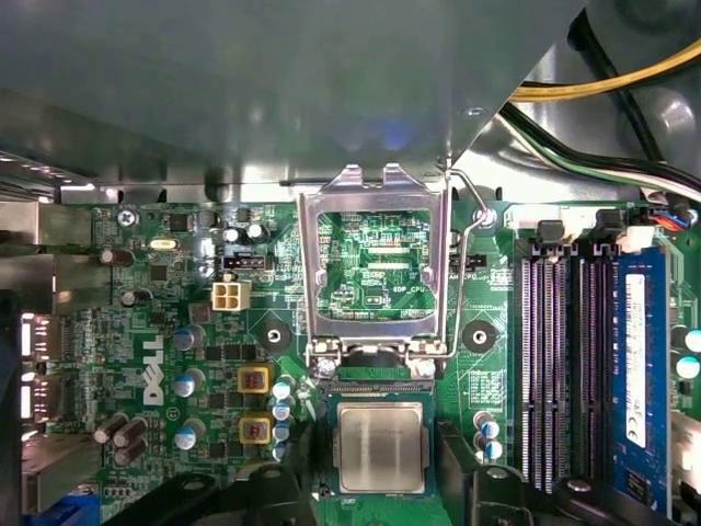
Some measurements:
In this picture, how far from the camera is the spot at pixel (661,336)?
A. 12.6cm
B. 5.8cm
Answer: A
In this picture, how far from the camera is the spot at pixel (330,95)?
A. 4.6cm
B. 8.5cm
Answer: B
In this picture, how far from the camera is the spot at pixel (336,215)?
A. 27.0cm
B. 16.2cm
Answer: B
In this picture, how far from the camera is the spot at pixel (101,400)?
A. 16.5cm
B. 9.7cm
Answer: A
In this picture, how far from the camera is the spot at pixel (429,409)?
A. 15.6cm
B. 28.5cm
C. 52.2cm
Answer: A
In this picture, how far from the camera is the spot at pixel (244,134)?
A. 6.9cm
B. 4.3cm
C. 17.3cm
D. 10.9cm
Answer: D
